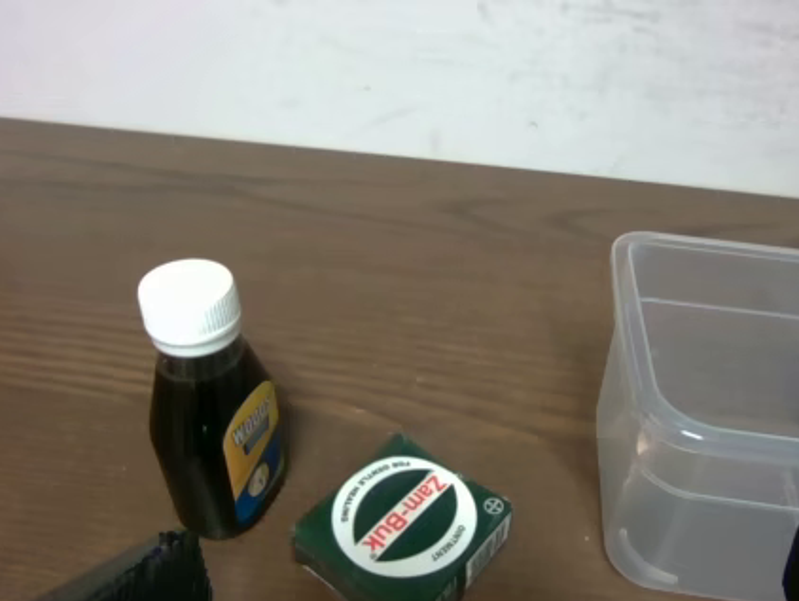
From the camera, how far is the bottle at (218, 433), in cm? 22.0 centimeters or so.
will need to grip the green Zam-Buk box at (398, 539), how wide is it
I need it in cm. Just about 6.3 centimeters.
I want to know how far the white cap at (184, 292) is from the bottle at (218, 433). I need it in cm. Roughly 5.2 centimeters.
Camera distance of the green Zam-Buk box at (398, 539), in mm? Approximately 231 millimeters.
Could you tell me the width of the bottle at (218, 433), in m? 0.044 meters or so.
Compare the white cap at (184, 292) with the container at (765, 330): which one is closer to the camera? The white cap, I think.
